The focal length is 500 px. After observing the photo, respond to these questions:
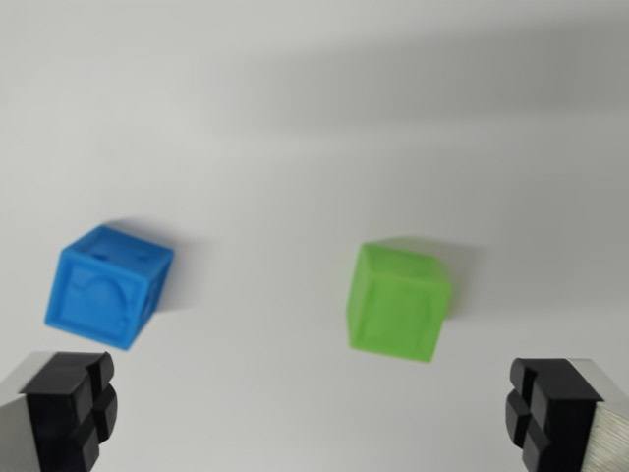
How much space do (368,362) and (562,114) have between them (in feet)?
0.724

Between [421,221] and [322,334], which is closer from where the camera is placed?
[421,221]

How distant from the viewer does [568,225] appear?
0.348 m

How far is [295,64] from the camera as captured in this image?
1.037 ft

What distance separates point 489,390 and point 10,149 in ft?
1.267

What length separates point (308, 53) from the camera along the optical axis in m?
0.314

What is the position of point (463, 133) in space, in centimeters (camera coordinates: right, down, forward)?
(9.3, -6.9, 32.9)

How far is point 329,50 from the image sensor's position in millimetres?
313

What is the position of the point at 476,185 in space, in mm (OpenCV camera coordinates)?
(104, -35, 339)

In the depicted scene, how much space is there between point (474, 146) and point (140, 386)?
306 mm

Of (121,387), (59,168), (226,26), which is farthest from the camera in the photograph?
(121,387)

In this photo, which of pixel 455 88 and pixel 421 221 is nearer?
pixel 455 88

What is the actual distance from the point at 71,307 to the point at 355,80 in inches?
9.03

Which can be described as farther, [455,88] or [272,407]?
[272,407]

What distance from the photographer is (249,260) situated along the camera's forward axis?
0.357m

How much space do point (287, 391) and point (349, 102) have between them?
0.224 m

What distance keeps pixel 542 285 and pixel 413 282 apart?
11.6 cm

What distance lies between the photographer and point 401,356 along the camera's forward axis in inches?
12.82

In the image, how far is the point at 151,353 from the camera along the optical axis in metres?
0.381

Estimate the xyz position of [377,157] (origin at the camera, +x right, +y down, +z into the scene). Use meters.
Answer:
(0.037, -0.053, 0.334)

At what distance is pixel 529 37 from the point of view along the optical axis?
12.23 inches

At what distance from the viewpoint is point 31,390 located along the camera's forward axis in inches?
3.54

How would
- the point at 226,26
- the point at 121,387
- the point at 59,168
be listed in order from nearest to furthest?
the point at 226,26, the point at 59,168, the point at 121,387
